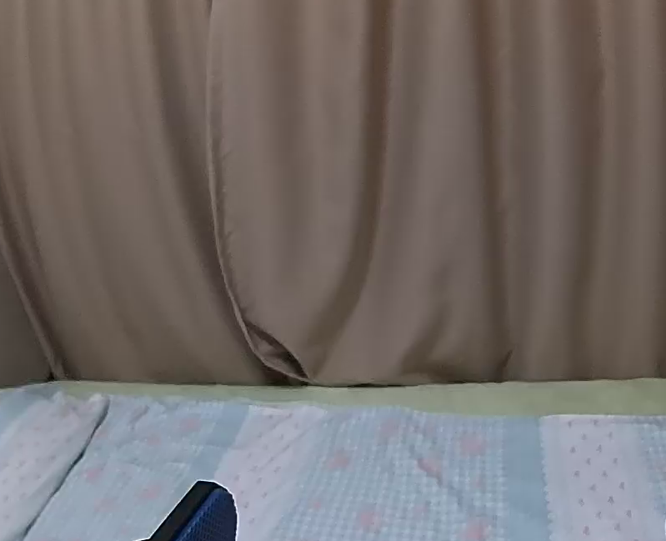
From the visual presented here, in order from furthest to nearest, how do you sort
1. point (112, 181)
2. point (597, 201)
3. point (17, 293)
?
point (17, 293) > point (112, 181) > point (597, 201)

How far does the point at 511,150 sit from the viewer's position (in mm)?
850

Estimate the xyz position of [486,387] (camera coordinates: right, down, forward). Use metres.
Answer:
(0.308, 0.235, 0.988)

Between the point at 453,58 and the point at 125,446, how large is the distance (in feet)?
3.416

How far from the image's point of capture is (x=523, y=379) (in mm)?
972

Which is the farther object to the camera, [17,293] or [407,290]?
[17,293]

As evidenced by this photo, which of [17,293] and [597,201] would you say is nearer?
[597,201]

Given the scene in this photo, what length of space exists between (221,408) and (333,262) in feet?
1.562

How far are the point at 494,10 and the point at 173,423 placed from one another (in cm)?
107.1

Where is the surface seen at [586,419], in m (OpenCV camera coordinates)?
(0.501, 0.293, 0.905)

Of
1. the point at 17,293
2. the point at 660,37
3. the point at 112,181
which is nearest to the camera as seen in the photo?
the point at 660,37

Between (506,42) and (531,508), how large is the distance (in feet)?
2.590

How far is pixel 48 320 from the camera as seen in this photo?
1258 mm

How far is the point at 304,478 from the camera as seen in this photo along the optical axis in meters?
0.902

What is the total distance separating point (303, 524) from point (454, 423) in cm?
37.9

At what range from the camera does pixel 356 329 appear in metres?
0.989

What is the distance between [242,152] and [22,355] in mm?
970

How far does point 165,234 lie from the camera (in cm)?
101.2

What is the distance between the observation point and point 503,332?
94.8 cm

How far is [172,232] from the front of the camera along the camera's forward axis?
3.273 ft

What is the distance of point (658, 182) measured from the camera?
29.53 inches

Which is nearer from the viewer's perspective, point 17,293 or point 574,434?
point 574,434

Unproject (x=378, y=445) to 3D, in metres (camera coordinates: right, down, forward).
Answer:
(0.081, 0.339, 0.961)
